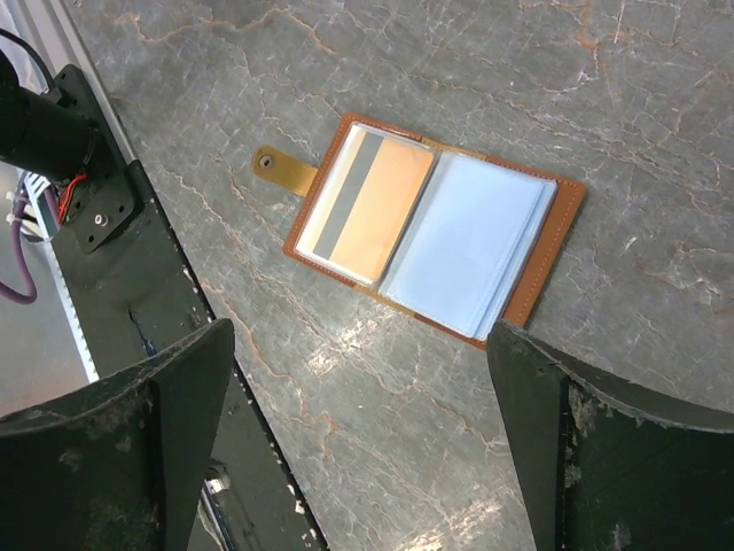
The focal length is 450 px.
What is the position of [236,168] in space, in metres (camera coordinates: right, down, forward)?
(-0.098, -0.083, 0.342)

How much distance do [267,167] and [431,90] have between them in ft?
0.409

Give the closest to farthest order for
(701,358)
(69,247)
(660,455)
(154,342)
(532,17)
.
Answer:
(660,455) → (701,358) → (532,17) → (154,342) → (69,247)

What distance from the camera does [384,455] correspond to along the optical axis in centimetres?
26.2

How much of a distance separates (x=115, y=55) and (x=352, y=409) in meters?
0.402

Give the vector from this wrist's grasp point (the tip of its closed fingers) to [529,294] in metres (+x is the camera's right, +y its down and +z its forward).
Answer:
(0.089, -0.008, 0.088)

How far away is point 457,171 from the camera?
10.36 inches

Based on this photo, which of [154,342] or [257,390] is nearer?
[257,390]

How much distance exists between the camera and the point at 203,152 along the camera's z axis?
358 mm

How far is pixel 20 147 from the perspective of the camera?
13.55 inches

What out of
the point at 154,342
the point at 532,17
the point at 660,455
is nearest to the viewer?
the point at 660,455

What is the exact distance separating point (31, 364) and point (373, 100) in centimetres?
37.2

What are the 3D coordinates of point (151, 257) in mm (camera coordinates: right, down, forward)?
(-171, -16, 359)

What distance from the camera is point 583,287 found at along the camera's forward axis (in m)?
0.235

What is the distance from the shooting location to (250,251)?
32.4 cm

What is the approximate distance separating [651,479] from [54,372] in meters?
0.445

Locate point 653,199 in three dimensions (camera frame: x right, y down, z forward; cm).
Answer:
(14.8, -4.0, 22.9)

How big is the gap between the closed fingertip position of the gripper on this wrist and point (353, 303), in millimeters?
136

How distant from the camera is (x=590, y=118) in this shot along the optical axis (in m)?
0.247

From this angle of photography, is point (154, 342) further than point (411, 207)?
Yes

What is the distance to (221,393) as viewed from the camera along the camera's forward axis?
0.447 feet

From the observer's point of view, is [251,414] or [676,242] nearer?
[676,242]

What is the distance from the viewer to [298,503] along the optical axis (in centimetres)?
27.7

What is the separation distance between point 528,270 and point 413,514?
15.0 cm

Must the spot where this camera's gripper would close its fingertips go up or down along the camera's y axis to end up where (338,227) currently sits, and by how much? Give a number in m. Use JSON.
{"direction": "up", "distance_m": 0.049}

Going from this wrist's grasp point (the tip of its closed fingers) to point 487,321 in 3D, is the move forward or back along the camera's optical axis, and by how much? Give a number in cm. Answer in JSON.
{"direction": "forward", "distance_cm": 9.2}

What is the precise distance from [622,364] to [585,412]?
0.164 metres
